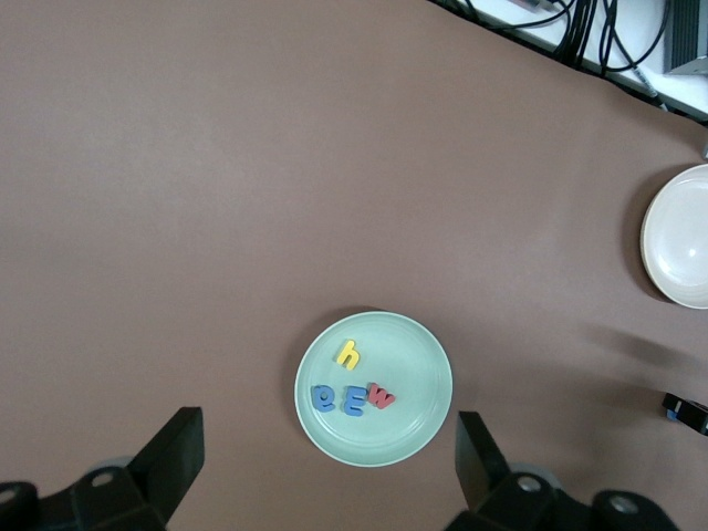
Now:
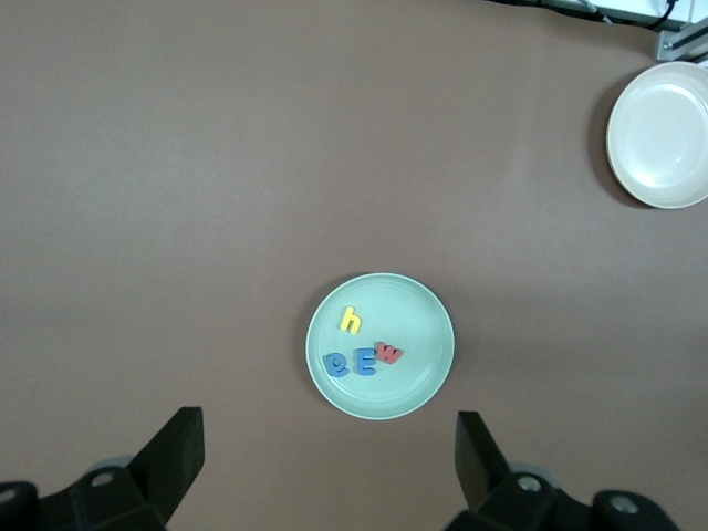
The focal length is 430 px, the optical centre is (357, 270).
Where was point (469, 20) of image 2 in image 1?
[533, 75]
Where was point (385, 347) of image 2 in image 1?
[378, 390]
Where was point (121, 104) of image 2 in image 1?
[157, 76]
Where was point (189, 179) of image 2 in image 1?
[212, 171]
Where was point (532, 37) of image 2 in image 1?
[591, 106]
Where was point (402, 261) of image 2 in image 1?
[414, 304]
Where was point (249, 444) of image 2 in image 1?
[212, 464]
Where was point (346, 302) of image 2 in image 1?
[348, 335]
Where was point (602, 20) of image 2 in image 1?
[659, 106]
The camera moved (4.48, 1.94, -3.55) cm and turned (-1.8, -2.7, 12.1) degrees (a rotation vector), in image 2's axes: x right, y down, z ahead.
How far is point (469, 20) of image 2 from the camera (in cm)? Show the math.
Match in image 1: (533, 75)
Lens distortion: small
Without the rotation = (533, 75) rotated by (1.8, 2.7, -12.1) degrees = (512, 19)
Disparity in x = 512 − 469 = 43 px
Pixels from centre = 512 − 357 = 155 px
Depth = (focal length × move right − pixels from centre × move ahead) / disparity = (430 × 4.48 − 155 × (-3.55)) / 43 = (1926.4 − (-550.25)) / 43 = 2476.65 / 43 = 57.6 cm
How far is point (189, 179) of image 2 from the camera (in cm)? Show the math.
Match in image 1: (212, 171)
Lens distortion: small
Without the rotation = (212, 171) rotated by (1.8, 2.7, -12.1) degrees = (215, 189)
Disparity in x = 215 − 189 = 26 px
Pixels from centre = 215 − 357 = -142 px
Depth = (focal length × move right − pixels from centre × move ahead) / disparity = (430 × 4.48 − (-142) × (-3.55)) / 26 = (1926.4 − 504.1) / 26 = 1422.3 / 26 = 54.7 cm
